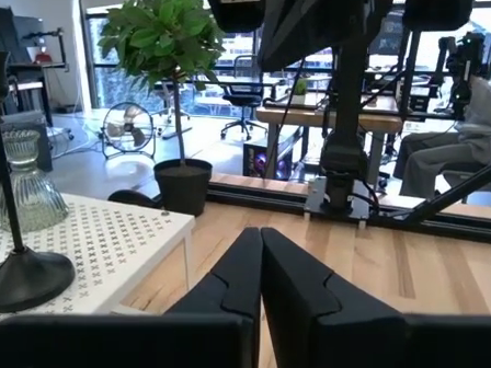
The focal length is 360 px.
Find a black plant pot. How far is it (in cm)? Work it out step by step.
Location: (184, 181)
Opposite edges: (157, 180), (206, 189)
Size in the image = sqrt((206 - 157)**2 + (189 - 180)**2) = 50 px
Actual size ~ 10.5 cm
Distance from the camera = focal length * actual size / size in the image = 360 * 10.5 / 50 = 75.6 cm
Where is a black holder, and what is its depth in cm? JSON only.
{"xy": [33, 277], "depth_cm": 26.4}
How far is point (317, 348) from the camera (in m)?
0.058
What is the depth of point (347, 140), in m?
0.683
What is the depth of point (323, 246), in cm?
66.3
